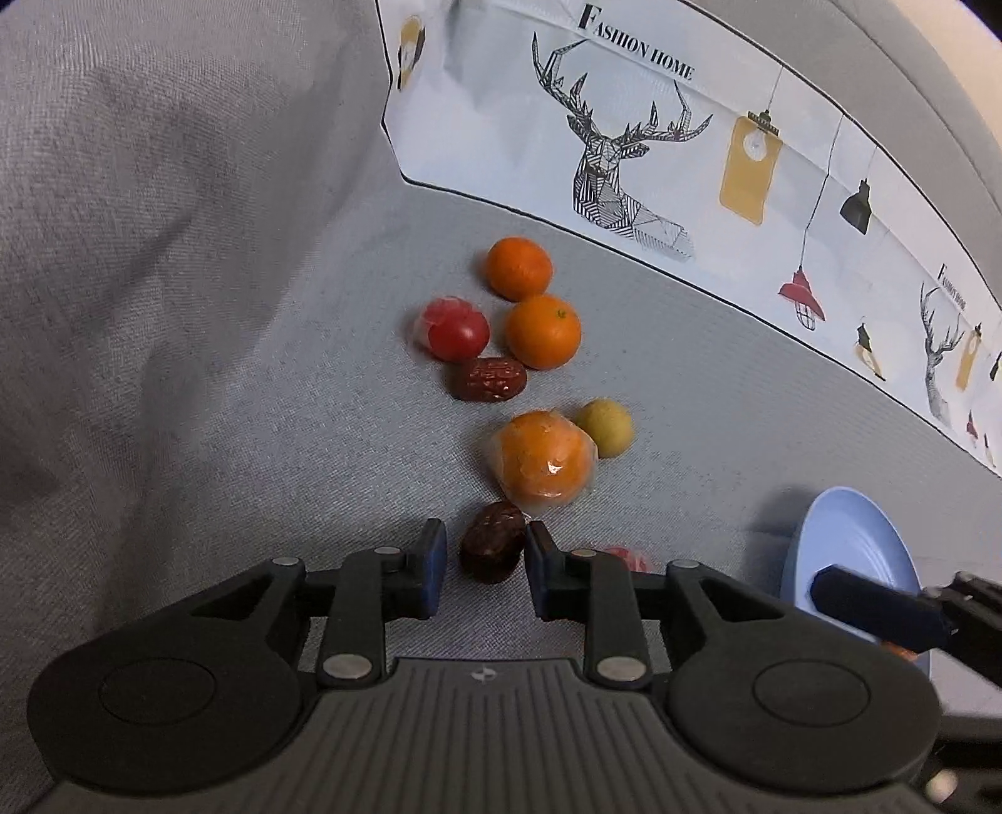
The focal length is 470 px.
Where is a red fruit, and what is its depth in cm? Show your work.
Location: (450, 326)
Edge pixels: (425, 307), (480, 352)
Span in the image = sqrt((480 - 425)**2 + (352 - 307)**2) = 71 px
Actual span ~ 3.2 cm
Distance from the camera = focal length * actual span / span in the image = 470 * 3.2 / 71 = 21.2 cm
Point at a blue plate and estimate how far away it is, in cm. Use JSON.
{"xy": [843, 530], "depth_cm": 23.8}
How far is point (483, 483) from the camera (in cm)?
18.9
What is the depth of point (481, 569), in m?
0.156
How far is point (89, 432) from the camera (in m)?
0.087
